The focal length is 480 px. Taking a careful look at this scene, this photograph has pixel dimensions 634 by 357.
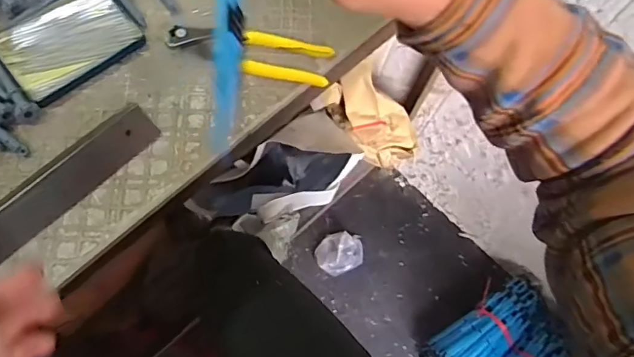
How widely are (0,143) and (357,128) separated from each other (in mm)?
733

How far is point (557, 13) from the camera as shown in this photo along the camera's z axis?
26.4 cm

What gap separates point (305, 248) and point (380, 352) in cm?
30.8

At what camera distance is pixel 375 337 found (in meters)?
1.131

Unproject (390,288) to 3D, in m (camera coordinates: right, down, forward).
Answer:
(0.177, 0.267, 1.168)

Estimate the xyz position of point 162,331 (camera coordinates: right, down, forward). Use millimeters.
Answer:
(-357, 352, 1062)

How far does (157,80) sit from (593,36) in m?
0.364

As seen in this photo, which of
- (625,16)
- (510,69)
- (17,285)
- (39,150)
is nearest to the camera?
(17,285)

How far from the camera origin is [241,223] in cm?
104.5

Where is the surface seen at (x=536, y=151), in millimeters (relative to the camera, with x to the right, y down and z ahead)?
(134, -16, 308)

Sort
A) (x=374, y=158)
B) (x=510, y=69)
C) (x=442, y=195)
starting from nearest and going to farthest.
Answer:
(x=510, y=69) → (x=374, y=158) → (x=442, y=195)

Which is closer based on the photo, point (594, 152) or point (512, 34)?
point (512, 34)

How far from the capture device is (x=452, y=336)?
42.09 inches

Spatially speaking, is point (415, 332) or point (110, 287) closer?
point (110, 287)

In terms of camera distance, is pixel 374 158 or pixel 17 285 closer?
pixel 17 285

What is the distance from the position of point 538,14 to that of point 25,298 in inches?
11.98

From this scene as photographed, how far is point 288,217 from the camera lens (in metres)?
1.035

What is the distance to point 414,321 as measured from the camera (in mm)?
1151

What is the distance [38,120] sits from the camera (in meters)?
0.436

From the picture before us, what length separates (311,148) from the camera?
2.771ft

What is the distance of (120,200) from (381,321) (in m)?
0.861

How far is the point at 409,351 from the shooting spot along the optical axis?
112.0cm

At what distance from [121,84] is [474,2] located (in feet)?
1.145
